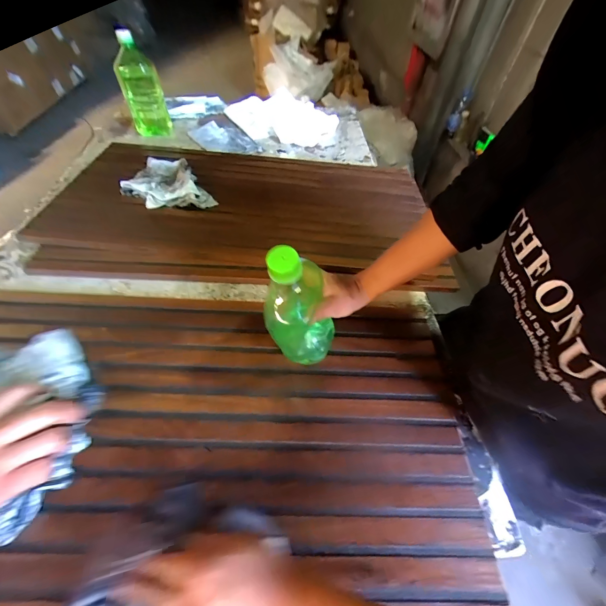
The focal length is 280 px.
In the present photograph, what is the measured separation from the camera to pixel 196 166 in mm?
668

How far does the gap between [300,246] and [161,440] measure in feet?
1.213

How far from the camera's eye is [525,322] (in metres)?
0.231

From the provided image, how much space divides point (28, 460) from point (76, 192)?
55.8 centimetres

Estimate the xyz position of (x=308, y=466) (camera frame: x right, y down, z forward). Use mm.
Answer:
(7, 192, 330)

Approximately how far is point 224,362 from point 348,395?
7.04 inches

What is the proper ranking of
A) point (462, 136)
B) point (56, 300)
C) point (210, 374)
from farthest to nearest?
point (462, 136) → point (56, 300) → point (210, 374)

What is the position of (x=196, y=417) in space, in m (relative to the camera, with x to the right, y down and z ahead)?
(-0.135, 0.145, 0.358)

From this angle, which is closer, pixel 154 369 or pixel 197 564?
pixel 197 564

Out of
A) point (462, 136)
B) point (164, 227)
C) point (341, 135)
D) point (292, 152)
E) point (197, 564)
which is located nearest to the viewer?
point (197, 564)

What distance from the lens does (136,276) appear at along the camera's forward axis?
0.494 meters

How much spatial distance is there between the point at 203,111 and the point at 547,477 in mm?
1208

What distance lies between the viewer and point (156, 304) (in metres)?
0.456

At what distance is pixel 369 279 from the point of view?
0.398 m

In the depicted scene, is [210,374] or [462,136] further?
[462,136]

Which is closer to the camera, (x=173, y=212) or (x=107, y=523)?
(x=107, y=523)

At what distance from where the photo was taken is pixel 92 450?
1.074 feet

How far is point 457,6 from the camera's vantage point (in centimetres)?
182.2

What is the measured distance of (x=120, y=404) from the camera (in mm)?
359

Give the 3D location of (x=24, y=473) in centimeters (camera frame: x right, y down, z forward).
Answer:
(-26.6, 16.3, 26.9)

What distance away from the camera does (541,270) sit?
0.703ft

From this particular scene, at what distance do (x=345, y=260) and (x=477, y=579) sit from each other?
43.8 cm

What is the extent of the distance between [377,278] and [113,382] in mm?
383
